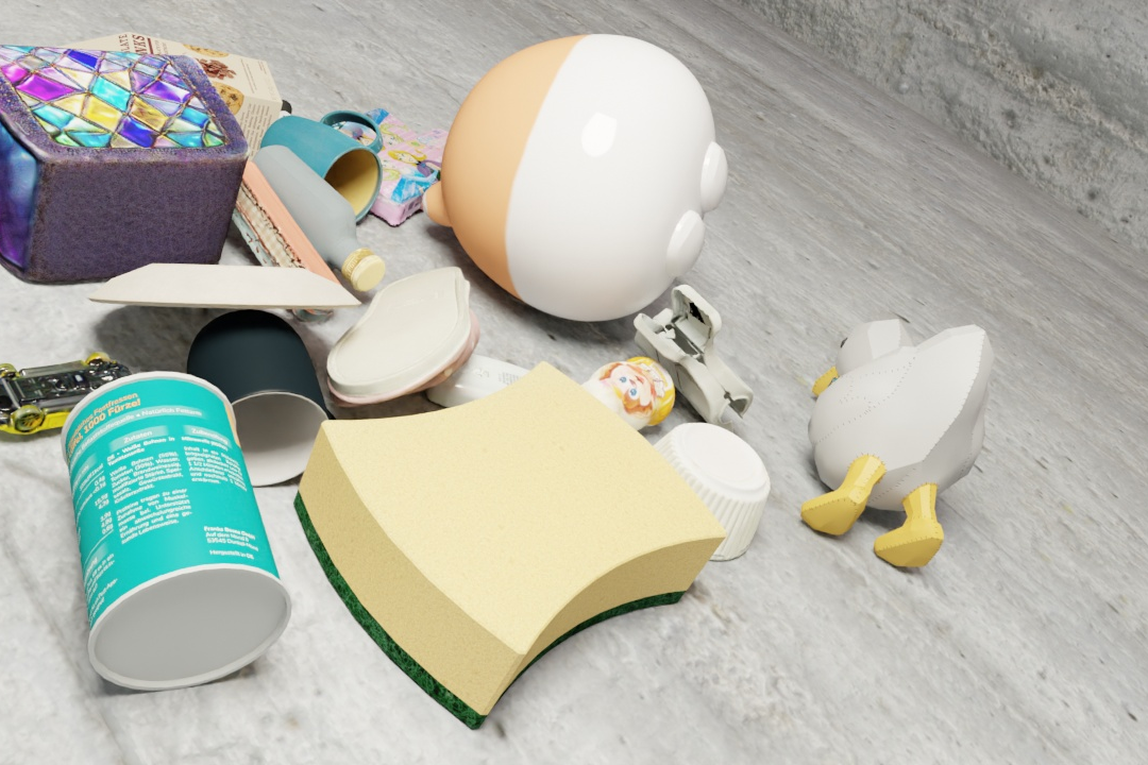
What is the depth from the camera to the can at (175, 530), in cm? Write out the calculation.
Edges: (153, 372), (191, 687)
Actual span across the line of sight ≈ 17.5 cm
Span in pixels = √((191 - 153)² + (687 - 372)²) = 317 px
Focal length ≈ 980 px
Distance from the camera = focal length · actual span / span in pixels = 980 · 17.5 / 317 = 54.1 cm
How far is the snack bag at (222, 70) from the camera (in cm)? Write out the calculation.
Edges: (70, 43), (255, 152)
Actual span across the line of sight ≈ 21.2 cm
Span in pixels = √((255 - 70)² + (152 - 43)²) = 215 px
Distance from the camera = focal length · actual span / span in pixels = 980 · 21.2 / 215 = 96.6 cm
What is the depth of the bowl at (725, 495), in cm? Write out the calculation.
Edges: (681, 424), (745, 551)
Actual span across the line of sight ≈ 11.6 cm
Span in pixels = √((745 - 681)² + (551 - 424)²) = 142 px
Distance from the camera = focal length · actual span / span in pixels = 980 · 11.6 / 142 = 80.1 cm
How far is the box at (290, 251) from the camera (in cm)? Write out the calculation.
Edges: (239, 187), (331, 315)
Actual span across the line of sight ≈ 13.5 cm
Span in pixels = √((331 - 239)² + (315 - 187)²) = 158 px
Distance from the camera = focal length · actual span / span in pixels = 980 · 13.5 / 158 = 83.7 cm
